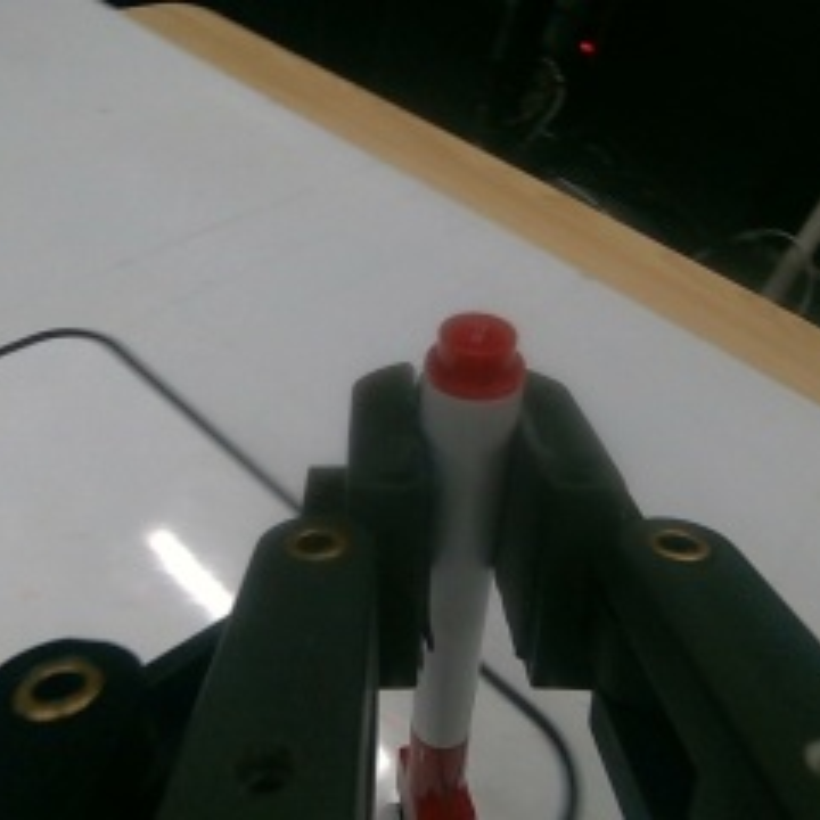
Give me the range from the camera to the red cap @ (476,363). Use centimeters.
8.6 cm
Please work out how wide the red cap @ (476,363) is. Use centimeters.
1.1 cm
